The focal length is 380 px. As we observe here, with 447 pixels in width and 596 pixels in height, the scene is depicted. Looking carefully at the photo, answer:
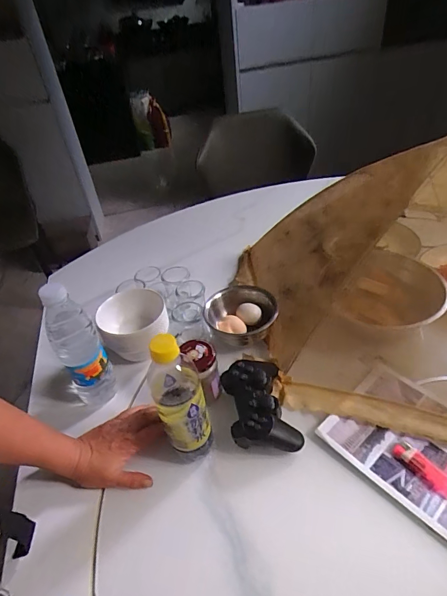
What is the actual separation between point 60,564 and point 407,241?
82.7cm

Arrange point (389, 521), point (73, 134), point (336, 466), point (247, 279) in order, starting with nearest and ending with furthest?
point (389, 521) → point (336, 466) → point (247, 279) → point (73, 134)

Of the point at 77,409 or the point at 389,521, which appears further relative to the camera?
the point at 77,409

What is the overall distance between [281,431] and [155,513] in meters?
0.189

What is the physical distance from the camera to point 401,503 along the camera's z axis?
1.496 feet

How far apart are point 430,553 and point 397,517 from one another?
0.044 metres

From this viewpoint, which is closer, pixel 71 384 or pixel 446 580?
pixel 446 580

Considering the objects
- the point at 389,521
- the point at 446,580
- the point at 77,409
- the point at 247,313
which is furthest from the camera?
the point at 247,313

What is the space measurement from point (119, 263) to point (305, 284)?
2.985 feet

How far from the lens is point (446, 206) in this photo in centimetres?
92.0

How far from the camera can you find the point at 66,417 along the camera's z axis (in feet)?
2.000

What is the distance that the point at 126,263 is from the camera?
1.392 m

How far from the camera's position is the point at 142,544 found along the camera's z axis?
45.0cm

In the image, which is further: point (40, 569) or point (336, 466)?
point (336, 466)

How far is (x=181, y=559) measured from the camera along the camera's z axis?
1.438 ft

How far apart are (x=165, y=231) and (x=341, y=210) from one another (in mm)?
725

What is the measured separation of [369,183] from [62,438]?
2.067ft

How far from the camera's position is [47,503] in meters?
0.486

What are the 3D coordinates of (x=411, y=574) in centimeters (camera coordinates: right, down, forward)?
(19.8, 29.1, 40.2)

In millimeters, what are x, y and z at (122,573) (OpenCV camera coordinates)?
(-114, 310, 429)

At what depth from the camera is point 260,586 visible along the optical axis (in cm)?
41.3

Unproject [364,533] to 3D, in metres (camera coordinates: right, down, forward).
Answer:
(0.161, 0.270, 0.437)

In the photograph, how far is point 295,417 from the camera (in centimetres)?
55.7
